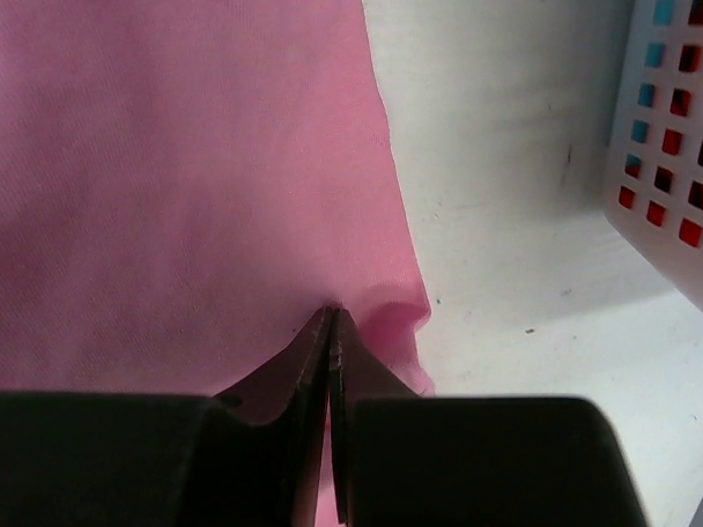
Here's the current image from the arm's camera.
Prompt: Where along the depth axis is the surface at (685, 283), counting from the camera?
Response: 12.4cm

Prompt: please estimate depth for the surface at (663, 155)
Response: 12.9cm

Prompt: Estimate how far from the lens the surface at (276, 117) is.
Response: 11.9cm

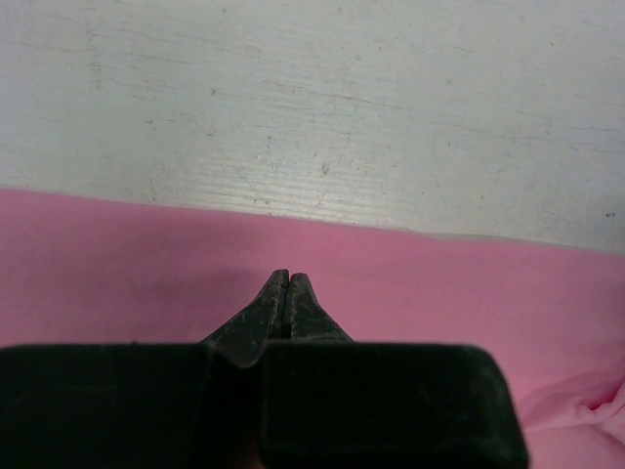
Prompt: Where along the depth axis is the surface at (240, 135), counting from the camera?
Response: 19.7cm

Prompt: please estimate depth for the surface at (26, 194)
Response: 17.6cm

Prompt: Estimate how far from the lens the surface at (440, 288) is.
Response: 22.2cm

